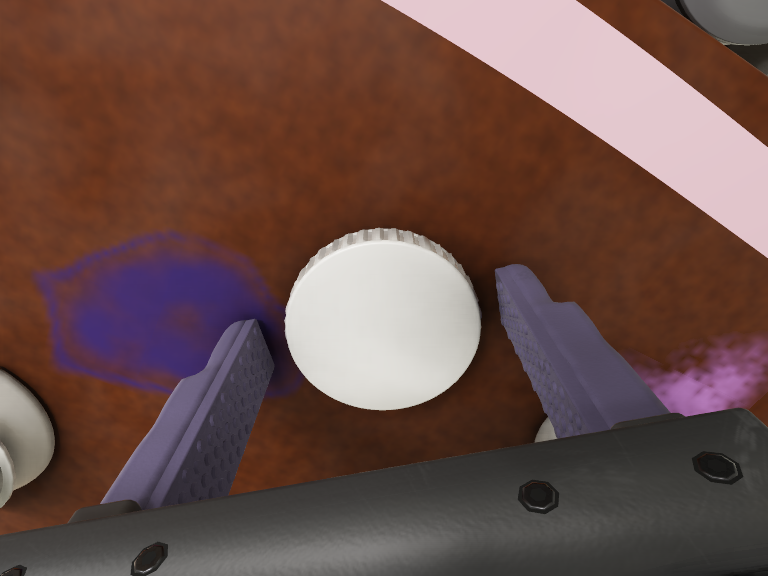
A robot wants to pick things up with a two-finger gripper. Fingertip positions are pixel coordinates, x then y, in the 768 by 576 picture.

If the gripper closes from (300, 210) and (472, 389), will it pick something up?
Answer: Yes

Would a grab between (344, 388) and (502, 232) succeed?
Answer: No

